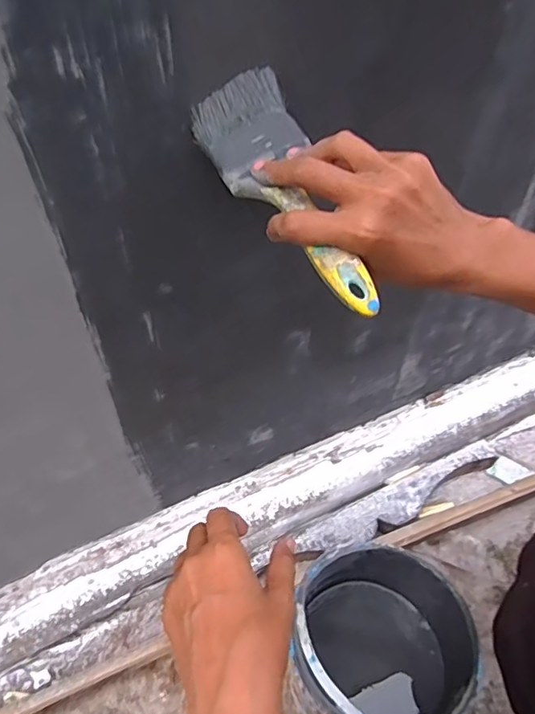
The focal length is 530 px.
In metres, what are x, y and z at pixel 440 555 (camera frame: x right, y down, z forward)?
(0.246, 0.285, 0.759)

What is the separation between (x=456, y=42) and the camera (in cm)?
45.2

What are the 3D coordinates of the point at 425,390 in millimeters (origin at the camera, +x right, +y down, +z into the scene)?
(244, 54, 840)

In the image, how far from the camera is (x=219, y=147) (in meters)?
0.374

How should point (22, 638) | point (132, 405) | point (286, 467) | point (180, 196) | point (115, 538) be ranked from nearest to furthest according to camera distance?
point (180, 196), point (132, 405), point (22, 638), point (115, 538), point (286, 467)

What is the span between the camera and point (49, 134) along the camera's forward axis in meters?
0.342

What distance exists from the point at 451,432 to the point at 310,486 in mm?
243

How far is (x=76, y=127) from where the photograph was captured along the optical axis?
34.8 centimetres

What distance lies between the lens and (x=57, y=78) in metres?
0.324

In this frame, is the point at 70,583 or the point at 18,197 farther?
the point at 70,583

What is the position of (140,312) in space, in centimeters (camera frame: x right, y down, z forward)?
(-11.6, -4.0, 47.7)

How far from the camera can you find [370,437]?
82.0 centimetres

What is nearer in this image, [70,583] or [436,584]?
[436,584]

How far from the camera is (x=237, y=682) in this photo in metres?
0.257

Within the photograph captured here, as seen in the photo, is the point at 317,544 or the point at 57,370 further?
the point at 317,544

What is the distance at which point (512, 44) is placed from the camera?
0.478m

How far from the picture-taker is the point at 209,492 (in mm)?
769

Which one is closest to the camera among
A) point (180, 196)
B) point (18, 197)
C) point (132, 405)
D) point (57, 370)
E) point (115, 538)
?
point (18, 197)

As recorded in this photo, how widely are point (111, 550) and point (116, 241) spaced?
466mm

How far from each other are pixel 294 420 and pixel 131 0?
53.6 cm

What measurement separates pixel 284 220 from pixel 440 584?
17.04 inches

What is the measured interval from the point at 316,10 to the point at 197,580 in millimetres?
385

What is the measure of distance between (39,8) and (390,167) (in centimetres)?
21.8
